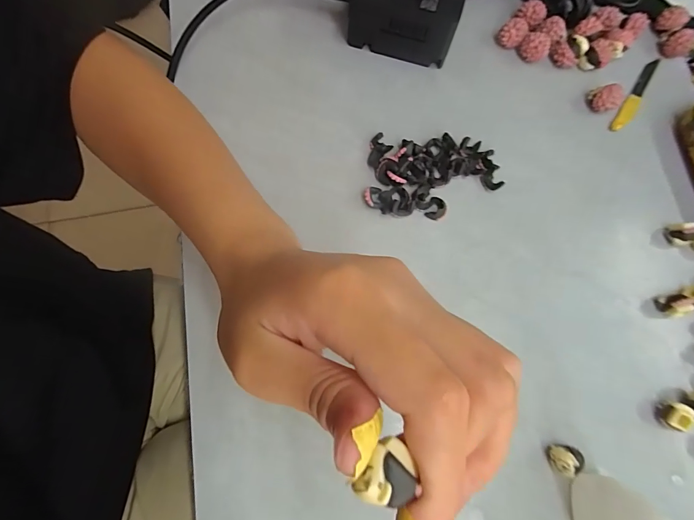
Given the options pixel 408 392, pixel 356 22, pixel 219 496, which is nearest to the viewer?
pixel 408 392

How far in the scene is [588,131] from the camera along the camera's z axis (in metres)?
0.279

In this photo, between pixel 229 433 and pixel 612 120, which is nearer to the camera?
pixel 229 433

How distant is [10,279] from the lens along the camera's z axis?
24.1cm

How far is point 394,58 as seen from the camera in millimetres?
291

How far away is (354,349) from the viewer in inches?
3.87

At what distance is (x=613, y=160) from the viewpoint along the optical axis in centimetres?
27.1

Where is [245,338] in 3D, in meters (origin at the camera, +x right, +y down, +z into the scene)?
(-0.032, 0.025, 0.118)

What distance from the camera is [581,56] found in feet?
0.929

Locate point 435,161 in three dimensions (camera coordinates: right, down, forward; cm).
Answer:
(6.2, -6.9, 26.2)

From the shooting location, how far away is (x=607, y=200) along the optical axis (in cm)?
26.2

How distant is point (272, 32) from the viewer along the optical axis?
293 millimetres

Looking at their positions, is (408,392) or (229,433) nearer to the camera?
(408,392)

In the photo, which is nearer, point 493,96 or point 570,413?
point 570,413

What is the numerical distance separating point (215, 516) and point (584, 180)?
31.9cm

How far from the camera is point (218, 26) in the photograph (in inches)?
11.26

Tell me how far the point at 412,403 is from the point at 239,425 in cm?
16.7

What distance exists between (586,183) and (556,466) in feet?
0.614

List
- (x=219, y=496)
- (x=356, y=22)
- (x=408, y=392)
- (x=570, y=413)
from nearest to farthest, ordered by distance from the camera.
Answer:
(x=408, y=392) < (x=219, y=496) < (x=570, y=413) < (x=356, y=22)

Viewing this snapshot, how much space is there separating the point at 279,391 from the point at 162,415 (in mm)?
318

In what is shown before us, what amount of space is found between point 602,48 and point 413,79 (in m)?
0.143

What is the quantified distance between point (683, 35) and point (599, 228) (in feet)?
0.572

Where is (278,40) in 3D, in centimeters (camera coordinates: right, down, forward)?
(-5.4, -17.2, 29.2)
